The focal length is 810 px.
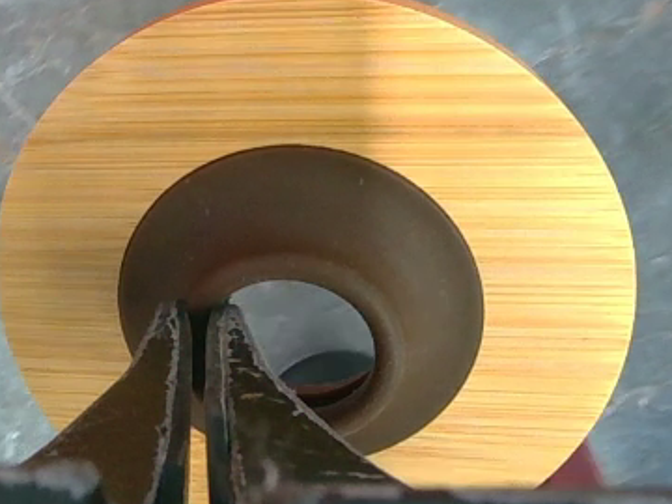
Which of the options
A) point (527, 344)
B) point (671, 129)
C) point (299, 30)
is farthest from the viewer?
point (671, 129)

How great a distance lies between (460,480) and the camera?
0.17 meters

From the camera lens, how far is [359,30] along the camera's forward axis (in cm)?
13.0

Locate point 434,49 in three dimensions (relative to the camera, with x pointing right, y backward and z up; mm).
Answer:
(15, -131, 32)

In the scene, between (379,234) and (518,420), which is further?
(518,420)

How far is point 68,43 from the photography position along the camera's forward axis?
1.098 feet

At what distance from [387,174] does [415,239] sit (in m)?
0.01

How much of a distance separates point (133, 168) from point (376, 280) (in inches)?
1.85

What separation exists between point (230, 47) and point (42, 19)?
0.24 meters

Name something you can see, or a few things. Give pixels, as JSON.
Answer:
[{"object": "tan wooden ring", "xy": [454, 146]}]

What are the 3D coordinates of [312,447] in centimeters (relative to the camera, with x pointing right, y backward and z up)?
(-0.3, -8.4, -2.0)

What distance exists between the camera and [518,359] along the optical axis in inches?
6.10

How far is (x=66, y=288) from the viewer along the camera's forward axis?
0.497 ft

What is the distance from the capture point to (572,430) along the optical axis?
162 millimetres

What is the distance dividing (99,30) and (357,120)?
243 mm

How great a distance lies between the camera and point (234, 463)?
0.256 feet

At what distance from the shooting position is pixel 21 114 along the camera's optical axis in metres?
0.33
